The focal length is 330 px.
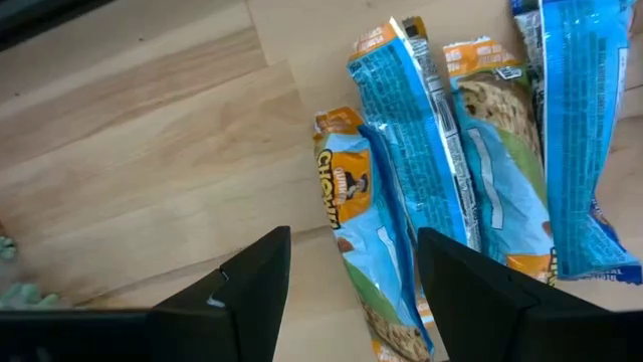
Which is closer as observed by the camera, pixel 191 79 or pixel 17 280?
pixel 191 79

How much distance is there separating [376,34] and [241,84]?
0.065 metres

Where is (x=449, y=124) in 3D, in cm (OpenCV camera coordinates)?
(5.1, -2.4, 13.2)

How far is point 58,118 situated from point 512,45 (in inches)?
8.64

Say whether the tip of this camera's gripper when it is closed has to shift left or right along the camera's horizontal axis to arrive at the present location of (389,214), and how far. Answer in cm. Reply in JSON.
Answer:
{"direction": "right", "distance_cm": 1.8}

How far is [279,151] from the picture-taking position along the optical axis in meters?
0.159

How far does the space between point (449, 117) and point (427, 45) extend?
0.030 meters

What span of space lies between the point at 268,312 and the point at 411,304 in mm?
88

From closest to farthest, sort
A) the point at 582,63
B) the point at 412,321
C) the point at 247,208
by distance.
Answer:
the point at 582,63 < the point at 412,321 < the point at 247,208

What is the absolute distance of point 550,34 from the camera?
12.3 centimetres

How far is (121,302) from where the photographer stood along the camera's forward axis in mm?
185

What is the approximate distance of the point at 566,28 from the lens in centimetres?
12.0

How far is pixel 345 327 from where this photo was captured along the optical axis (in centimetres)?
17.6

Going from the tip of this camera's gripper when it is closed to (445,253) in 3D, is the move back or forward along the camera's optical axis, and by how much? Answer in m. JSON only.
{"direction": "back", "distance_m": 0.026}

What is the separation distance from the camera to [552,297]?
6.1 cm

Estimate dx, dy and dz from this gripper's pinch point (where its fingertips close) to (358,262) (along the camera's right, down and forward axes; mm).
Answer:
(4, 15, 30)

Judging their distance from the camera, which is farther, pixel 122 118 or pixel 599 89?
pixel 122 118

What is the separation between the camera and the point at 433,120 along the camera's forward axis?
0.132m

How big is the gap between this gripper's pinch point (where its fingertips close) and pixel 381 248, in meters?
0.036

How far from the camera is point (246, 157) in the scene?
0.161 meters

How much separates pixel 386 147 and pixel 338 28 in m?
0.057

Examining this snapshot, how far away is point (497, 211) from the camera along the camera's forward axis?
130 millimetres

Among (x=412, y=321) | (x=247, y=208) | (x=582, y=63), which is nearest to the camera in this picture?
(x=582, y=63)

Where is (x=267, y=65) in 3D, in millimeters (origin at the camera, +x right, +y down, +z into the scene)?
(-26, -55, 150)

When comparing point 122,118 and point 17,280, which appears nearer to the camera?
point 122,118

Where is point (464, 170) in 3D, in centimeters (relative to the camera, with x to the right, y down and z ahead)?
(5.7, -0.6, 13.3)

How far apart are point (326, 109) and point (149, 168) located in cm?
9.6
